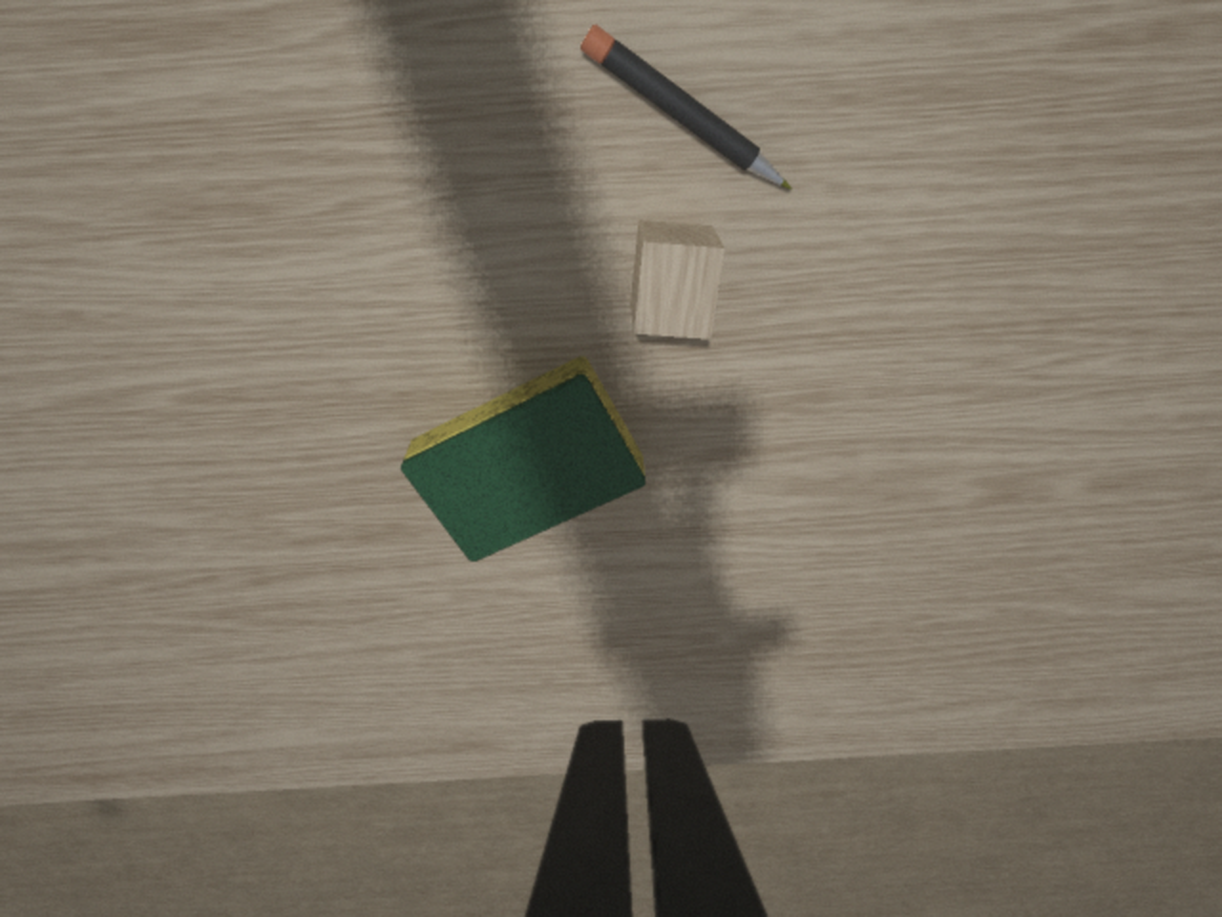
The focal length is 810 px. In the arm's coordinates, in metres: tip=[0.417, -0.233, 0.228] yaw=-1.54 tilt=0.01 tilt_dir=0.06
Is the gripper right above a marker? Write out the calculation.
Marker: pixel (678, 104)
Where the gripper would land: (604, 258)
Error right in the picture ≈ 0.032 m
Error up in the picture ≈ 0.070 m
Picture right, in the arm's axes = (cos(yaw), sin(yaw)) = (cos(-1.54), sin(-1.54)) = (0.031, -1.000)
Picture up, in the arm's axes = (-sin(yaw), cos(yaw)) = (1.000, 0.031)
Move = error right × picture right + error up × picture up = 0.032 × (0.031, -1.000) + 0.070 × (1.000, 0.031) = (0.071, -0.030) m
Target = tip + move = (0.417, -0.233) + (0.071, -0.030) = (0.488, -0.263) m
Distance to move = √(0.071² + (-0.030)²) = 0.077 m
Lined up (within 0.02 m)? 0.077 ≥ 0.02, so no
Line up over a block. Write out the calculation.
Block: pixel (676, 279)
Where the gripper would land: (604, 258)
Error right in the picture ≈ 0.031 m
Error up in the picture ≈ 0.002 m
Picture right, in the arm's axes = (cos(yaw), sin(yaw)) = (cos(-1.54), sin(-1.54)) = (0.031, -1.000)
Picture up, in the arm's axes = (-sin(yaw), cos(yaw)) = (1.000, 0.031)
Move = error right × picture right + error up × picture up = 0.031 × (0.031, -1.000) + 0.002 × (1.000, 0.031) = (0.003, -0.031) m
Target = tip + move = (0.417, -0.233) + (0.003, -0.031) = (0.420, -0.264) m
Distance to move = √(0.003² + (-0.031)²) = 0.031 m
Lined up before moving (within 0.02 m)? 0.031 ≥ 0.02, so no
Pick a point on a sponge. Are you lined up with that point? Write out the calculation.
Sponge: pixel (526, 461)
Where the gripper would land: (604, 258)
Error right in the picture ≈ -0.041 m
Error up in the picture ≈ -0.095 m
Picture right, in the arm's axes = (cos(yaw), sin(yaw)) = (cos(-1.54), sin(-1.54)) = (0.031, -1.000)
Picture up, in the arm's axes = (-sin(yaw), cos(yaw)) = (1.000, 0.031)
Move = error right × picture right + error up × picture up = -0.041 × (0.031, -1.000) + (-0.095) × (1.000, 0.031) = (-0.096, 0.038) m
Target = tip + move = (0.417, -0.233) + (-0.096, 0.038) = (0.321, -0.195) m
Distance to move = √((-0.096)² + 0.038²) = 0.103 m
Lined up (within 0.02 m)? 0.103 ≥ 0.02, so no
